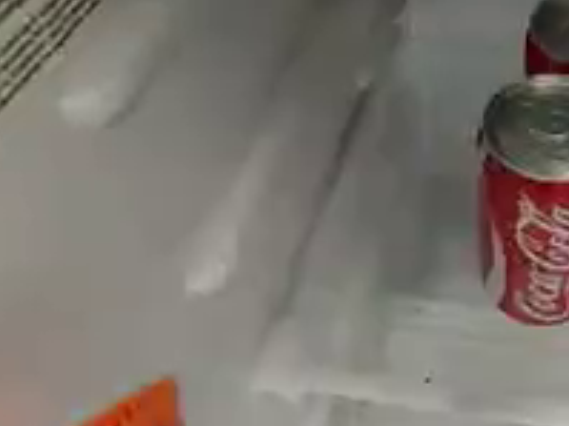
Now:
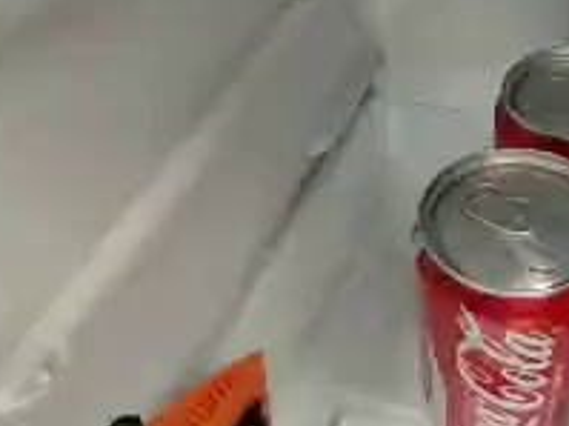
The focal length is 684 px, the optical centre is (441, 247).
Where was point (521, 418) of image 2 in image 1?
[563, 277]
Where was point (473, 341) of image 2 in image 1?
[529, 218]
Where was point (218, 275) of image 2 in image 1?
[306, 195]
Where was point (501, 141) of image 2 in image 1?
[532, 68]
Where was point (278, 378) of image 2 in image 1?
[346, 281]
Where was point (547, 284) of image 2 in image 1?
out of view
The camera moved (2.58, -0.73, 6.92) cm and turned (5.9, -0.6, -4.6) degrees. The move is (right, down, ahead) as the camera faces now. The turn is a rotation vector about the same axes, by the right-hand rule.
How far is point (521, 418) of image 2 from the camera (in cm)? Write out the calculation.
In image 1: (563, 277)
Lens distortion: small
Corrected for the turn = (563, 277) rotated by (-5.9, 0.6, 4.6) degrees = (566, 358)
Parallax in y = 358 - 418 = -60 px
Pixels from centre = 358 - 247 = 111 px
Depth = (focal length * move down - pixels from centre * move ahead) / parallax = (684 * (-0.73) - 111 * 6.92) / (-60) = (-499.32 - 768.12) / (-60) = -1267.44 / (-60) = 21.1 cm
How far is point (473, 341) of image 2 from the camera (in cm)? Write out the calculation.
In image 1: (529, 218)
Lens distortion: small
Corrected for the turn = (529, 218) rotated by (-5.9, 0.6, 4.6) degrees = (536, 296)
Parallax in x = 536 - 473 = 63 px
Pixels from centre = 536 - 441 = 95 px
Depth = (focal length * move right - pixels from centre * move ahead) / parallax = (684 * 2.58 - 95 * 6.92) / 63 = (1764.72 - 657.4) / 63 = 1107.32 / 63 = 17.6 cm
